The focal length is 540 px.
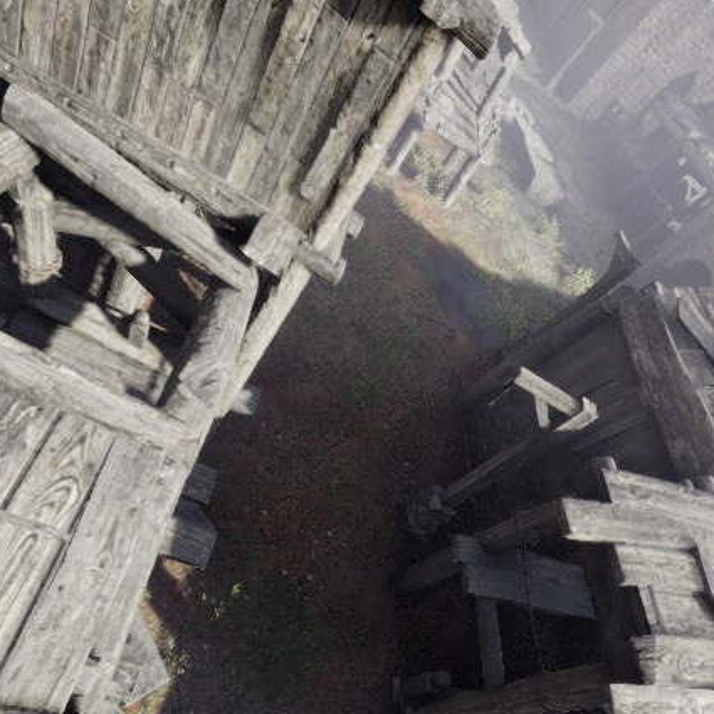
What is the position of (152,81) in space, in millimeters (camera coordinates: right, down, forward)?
(-1873, -2535, 5492)

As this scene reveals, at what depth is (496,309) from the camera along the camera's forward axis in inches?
706

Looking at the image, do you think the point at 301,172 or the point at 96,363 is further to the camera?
the point at 96,363

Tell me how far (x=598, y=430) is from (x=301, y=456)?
5778 mm

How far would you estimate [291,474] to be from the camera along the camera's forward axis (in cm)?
1032

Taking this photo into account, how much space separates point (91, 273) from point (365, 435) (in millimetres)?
6002

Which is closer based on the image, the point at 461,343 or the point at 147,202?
the point at 147,202

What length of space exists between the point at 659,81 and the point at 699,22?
355 centimetres

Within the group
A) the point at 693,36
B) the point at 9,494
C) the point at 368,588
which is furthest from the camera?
the point at 693,36

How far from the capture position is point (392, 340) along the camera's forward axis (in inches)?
534

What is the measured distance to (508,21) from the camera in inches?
704

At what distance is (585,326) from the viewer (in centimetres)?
1122

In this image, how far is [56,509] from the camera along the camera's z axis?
3890 millimetres

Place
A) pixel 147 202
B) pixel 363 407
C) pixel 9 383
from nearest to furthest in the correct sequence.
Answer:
pixel 9 383 → pixel 147 202 → pixel 363 407

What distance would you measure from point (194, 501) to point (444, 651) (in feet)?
18.6

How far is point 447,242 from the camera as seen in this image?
18.1 m

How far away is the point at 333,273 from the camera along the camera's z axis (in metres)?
6.56

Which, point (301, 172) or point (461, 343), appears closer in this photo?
point (301, 172)

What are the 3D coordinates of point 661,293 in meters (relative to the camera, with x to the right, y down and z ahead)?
(6.10, -1.26, 10.36)

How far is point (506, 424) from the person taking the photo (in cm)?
1229

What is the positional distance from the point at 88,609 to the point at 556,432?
6.85 metres

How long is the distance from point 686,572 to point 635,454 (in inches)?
139

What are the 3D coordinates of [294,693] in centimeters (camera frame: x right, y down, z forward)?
(-94, 518, 795)
